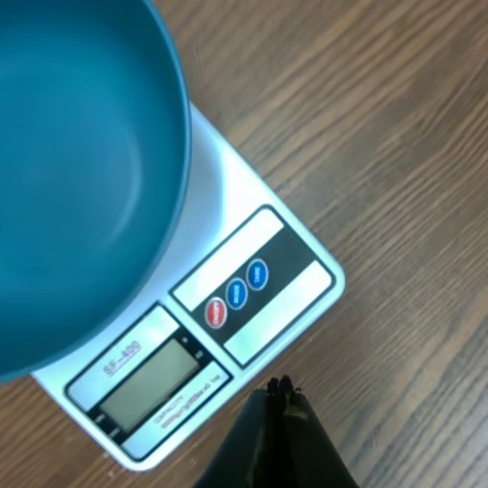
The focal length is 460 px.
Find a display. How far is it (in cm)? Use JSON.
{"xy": [146, 390], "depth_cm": 23.2}
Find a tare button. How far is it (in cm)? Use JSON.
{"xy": [258, 272], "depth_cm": 23.2}
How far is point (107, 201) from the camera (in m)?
0.21
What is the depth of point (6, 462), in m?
0.25
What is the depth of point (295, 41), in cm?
25.4
